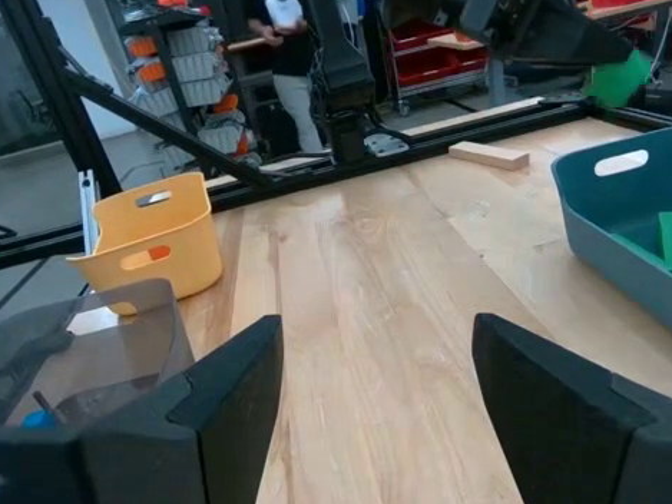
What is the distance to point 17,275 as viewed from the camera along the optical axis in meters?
2.986

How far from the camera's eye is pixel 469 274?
400 millimetres

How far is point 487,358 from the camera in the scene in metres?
0.097

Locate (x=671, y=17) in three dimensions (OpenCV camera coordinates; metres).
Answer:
(2.123, -1.484, 2.923)

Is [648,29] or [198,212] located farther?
[648,29]

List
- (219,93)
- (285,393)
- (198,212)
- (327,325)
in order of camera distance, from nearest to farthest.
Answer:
1. (285,393)
2. (327,325)
3. (198,212)
4. (219,93)

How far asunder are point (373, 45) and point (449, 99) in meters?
0.837

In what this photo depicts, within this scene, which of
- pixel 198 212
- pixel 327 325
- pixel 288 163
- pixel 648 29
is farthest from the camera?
pixel 648 29

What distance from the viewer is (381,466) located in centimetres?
25.5

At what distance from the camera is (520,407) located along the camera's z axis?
0.084 meters

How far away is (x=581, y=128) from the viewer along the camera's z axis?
2.157ft

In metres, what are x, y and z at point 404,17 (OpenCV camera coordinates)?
(0.062, -0.211, 0.416)

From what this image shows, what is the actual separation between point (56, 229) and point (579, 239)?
71.2cm

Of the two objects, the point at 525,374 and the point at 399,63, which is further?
the point at 399,63

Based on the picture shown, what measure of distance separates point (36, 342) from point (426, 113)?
3833mm

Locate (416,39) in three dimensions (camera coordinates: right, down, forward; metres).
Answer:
(0.638, -1.696, 3.679)

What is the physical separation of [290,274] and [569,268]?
254mm

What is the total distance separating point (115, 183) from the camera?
647 millimetres

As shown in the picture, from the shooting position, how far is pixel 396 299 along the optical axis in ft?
1.285

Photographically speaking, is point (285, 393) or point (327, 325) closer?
point (285, 393)

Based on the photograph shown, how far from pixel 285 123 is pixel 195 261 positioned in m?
3.290

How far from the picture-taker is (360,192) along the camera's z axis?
629 millimetres

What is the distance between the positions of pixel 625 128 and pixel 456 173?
241mm
